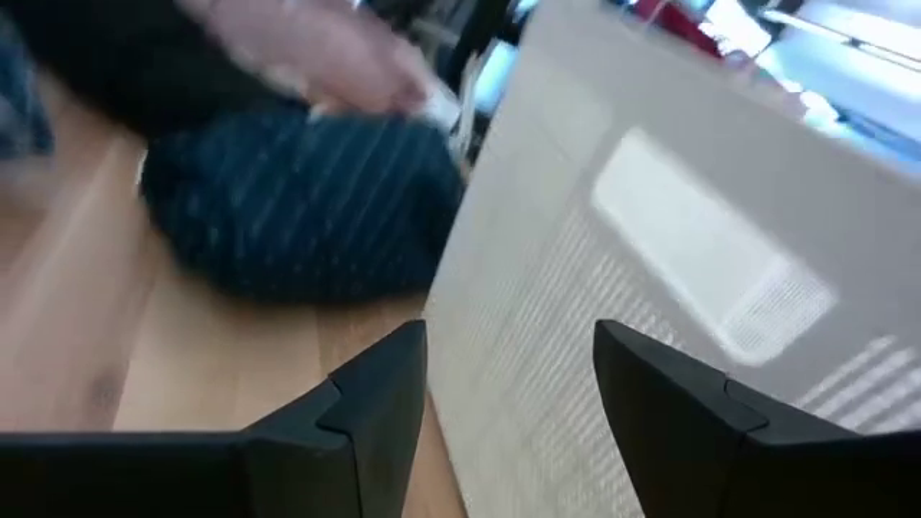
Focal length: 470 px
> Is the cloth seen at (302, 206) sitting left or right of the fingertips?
left
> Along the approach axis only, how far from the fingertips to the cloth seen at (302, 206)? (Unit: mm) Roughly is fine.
approx. 155 millimetres
